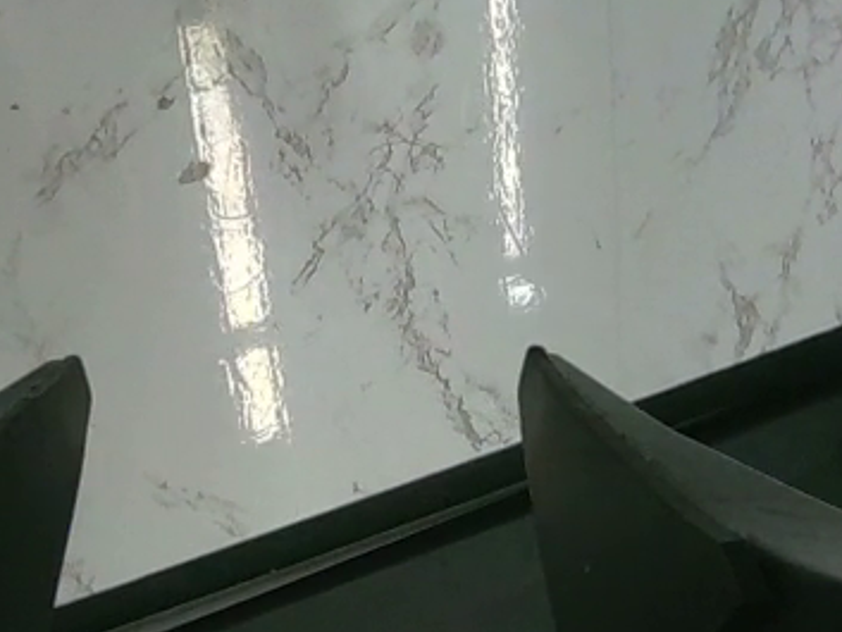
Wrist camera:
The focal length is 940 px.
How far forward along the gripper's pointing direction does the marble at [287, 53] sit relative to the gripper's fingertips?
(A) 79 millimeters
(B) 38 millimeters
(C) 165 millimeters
C

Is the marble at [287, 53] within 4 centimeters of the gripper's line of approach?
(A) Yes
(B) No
B

